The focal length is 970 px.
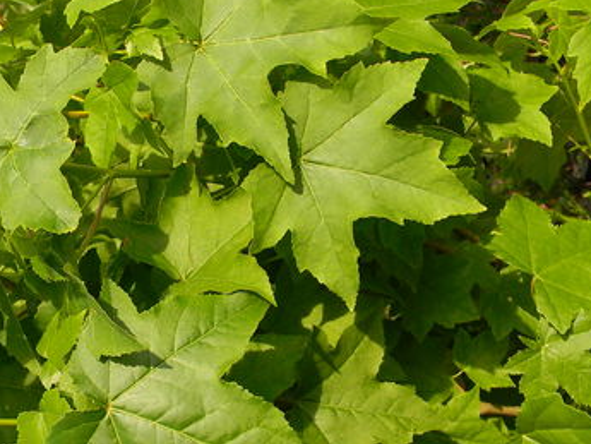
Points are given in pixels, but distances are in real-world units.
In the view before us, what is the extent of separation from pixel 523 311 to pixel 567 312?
0.07 m

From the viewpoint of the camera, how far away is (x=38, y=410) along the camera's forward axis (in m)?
1.29

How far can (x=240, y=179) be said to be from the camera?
4.12 ft

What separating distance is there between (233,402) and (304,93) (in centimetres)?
38

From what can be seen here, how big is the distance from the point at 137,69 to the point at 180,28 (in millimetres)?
78

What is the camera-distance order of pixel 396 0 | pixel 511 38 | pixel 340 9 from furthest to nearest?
1. pixel 511 38
2. pixel 396 0
3. pixel 340 9

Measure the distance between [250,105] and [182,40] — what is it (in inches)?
5.0

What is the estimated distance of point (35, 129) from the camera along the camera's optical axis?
112 cm

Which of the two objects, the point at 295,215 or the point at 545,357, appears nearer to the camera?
the point at 295,215

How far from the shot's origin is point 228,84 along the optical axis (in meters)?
1.15

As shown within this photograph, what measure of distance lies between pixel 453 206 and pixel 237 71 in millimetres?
297

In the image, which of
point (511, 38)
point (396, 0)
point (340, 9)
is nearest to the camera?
point (340, 9)

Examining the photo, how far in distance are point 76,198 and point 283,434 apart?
0.44 metres

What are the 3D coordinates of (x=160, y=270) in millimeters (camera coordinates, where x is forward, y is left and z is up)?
(1238, 174, -62)

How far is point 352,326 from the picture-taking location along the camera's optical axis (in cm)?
130

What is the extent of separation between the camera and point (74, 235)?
4.05ft

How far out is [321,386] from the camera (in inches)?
50.7

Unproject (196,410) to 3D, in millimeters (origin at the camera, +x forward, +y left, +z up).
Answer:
(1080, 112, -211)

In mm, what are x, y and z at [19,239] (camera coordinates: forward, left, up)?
(1192, 344, -21)

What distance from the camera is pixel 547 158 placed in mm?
1765

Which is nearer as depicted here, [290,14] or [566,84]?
[290,14]

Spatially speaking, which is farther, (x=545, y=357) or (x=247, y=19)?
(x=545, y=357)

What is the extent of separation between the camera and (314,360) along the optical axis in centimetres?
130
